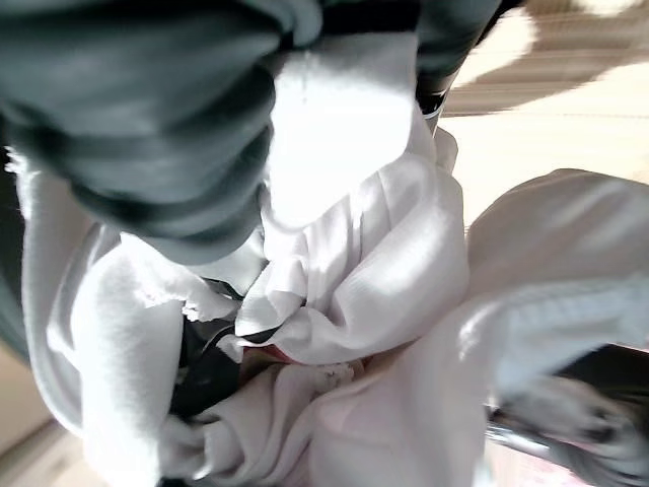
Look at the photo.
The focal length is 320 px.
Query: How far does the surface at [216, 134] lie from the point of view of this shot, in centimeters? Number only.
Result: 6.8
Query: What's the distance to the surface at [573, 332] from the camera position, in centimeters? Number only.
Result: 13.5
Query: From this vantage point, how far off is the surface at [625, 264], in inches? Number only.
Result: 6.1
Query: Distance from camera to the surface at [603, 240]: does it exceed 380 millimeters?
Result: Nope.
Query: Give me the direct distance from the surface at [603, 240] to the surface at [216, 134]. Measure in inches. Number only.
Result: 7.2
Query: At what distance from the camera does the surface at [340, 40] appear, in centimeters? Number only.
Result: 7.3
